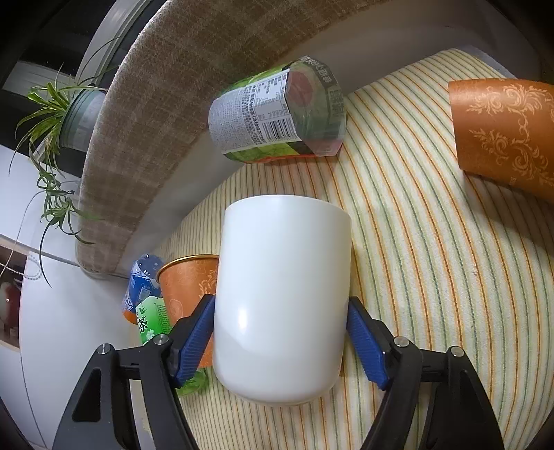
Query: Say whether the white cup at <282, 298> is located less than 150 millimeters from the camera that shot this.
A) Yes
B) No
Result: A)
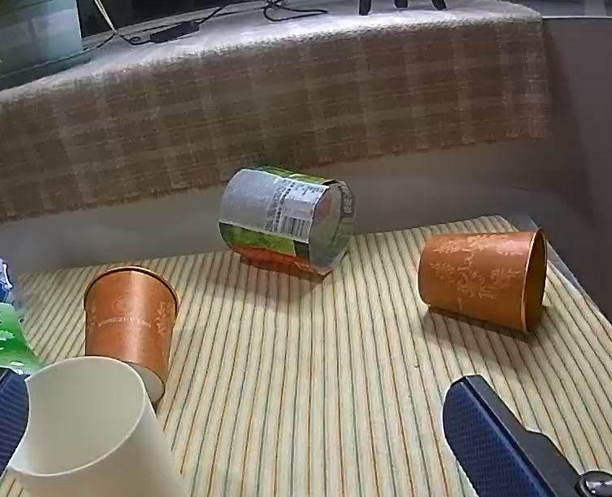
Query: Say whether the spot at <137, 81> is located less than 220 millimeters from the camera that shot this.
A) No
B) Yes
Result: A)
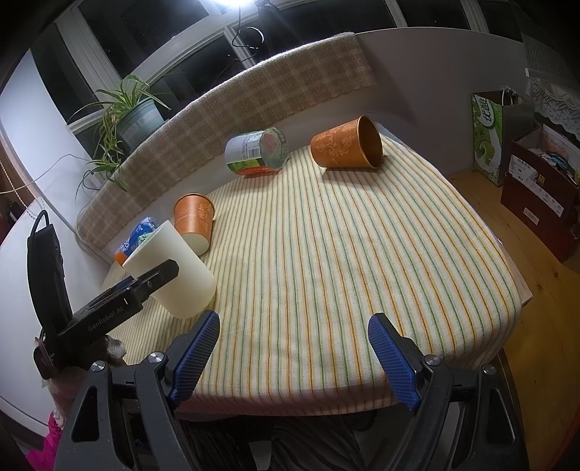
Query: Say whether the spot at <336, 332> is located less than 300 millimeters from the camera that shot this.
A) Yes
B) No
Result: A)
